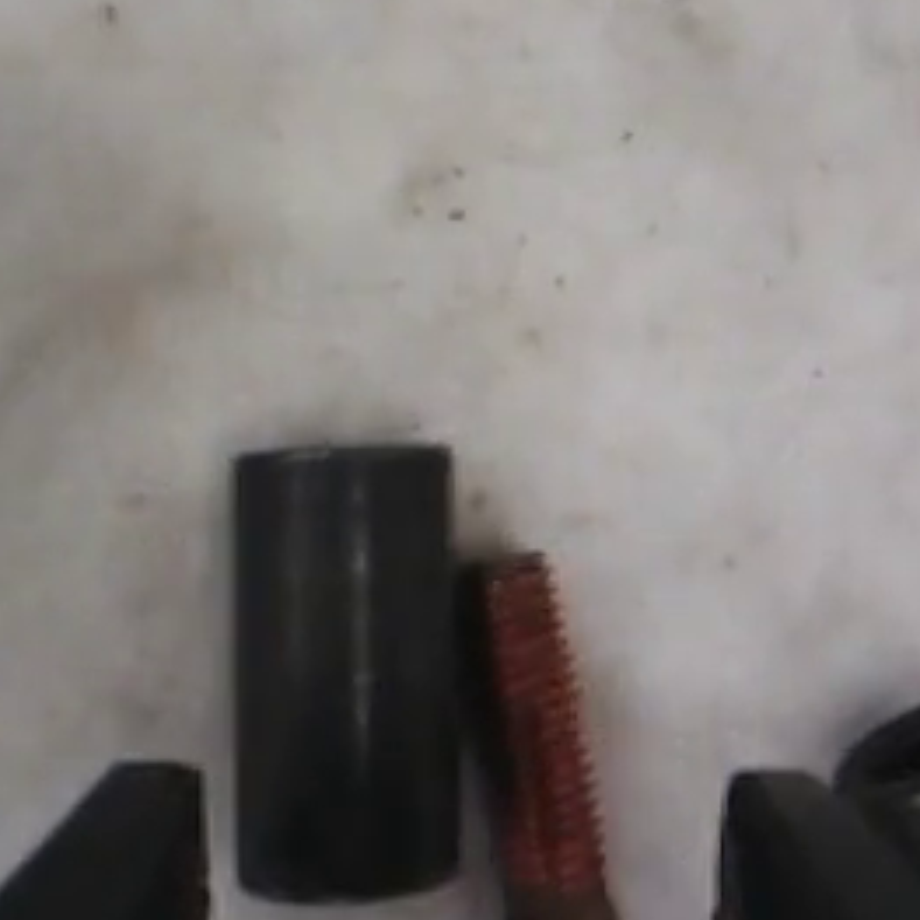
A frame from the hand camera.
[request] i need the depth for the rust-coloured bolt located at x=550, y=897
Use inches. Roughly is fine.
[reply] That's 5 inches.
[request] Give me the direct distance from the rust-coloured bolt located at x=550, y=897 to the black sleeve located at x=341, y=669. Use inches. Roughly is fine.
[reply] The distance is about 1 inch.
